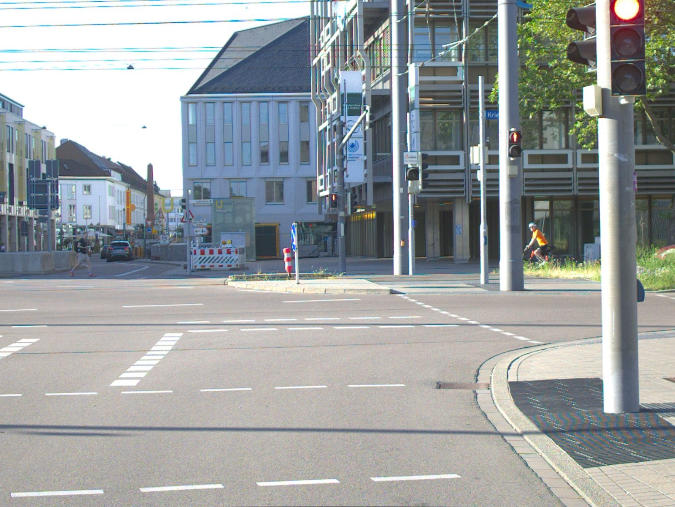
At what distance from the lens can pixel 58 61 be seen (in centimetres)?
3653

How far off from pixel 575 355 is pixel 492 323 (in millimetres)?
5312

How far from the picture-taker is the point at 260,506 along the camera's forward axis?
7.86 metres

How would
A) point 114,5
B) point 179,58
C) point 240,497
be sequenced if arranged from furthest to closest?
1. point 179,58
2. point 114,5
3. point 240,497

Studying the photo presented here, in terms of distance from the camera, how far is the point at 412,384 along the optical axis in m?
13.8

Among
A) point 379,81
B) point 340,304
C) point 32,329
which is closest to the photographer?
point 32,329

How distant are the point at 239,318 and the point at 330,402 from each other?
1064 cm

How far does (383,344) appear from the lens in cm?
1838

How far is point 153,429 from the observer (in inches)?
427

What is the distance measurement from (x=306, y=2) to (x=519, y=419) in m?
24.1

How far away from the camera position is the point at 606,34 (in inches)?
2448

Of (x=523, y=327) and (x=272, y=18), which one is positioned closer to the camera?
(x=523, y=327)

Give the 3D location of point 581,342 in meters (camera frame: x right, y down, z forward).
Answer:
(3.20, 1.15, 18.96)

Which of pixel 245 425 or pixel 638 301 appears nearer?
pixel 245 425

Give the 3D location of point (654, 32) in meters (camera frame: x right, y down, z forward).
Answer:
(12.66, -8.77, 57.79)

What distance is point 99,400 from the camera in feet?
41.3

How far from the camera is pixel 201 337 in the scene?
64.4 ft

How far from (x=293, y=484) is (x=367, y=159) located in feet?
192

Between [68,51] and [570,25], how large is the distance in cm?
2841

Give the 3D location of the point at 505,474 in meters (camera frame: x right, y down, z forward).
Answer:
(1.03, 1.35, 8.92)

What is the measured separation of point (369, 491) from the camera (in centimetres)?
836

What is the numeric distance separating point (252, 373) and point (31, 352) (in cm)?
392

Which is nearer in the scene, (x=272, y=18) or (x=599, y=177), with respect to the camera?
(x=272, y=18)
